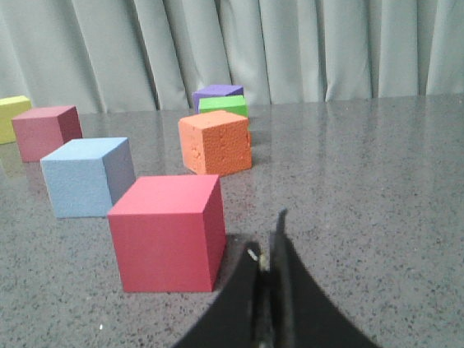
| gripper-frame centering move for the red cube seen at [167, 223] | left 6.3 cm; down 5.6 cm |
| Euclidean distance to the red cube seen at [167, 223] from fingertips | 15.3 cm |
